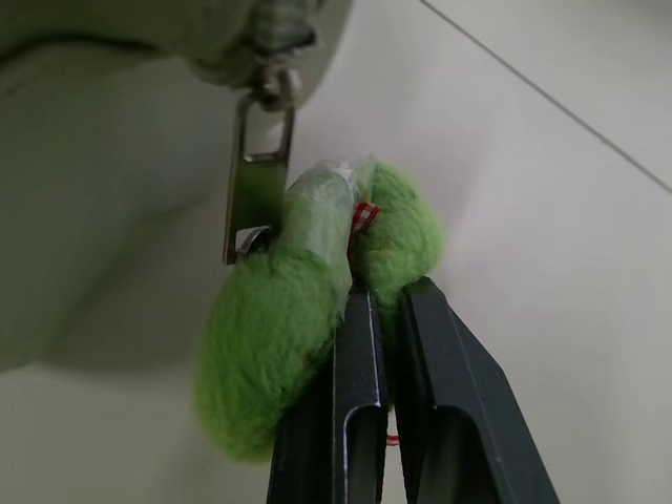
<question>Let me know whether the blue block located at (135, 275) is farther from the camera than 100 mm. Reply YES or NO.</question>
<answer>I don't see a blue block.</answer>
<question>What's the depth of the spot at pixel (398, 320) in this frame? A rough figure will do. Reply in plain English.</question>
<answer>Approximately 74 mm.</answer>
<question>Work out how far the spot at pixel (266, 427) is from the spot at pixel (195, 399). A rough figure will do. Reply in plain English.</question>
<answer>Approximately 15 mm.</answer>
